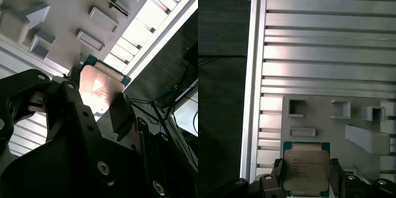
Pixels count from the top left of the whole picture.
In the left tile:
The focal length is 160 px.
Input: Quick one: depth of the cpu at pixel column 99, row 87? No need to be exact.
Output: Roughly 15 cm from the viewpoint.
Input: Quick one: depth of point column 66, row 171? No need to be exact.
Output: Roughly 6 cm from the viewpoint.
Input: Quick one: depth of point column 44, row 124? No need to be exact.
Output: Roughly 46 cm from the viewpoint.
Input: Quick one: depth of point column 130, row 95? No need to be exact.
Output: Roughly 144 cm from the viewpoint.
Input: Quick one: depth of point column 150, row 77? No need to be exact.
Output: Roughly 134 cm from the viewpoint.
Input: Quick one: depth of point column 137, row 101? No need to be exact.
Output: Roughly 134 cm from the viewpoint.
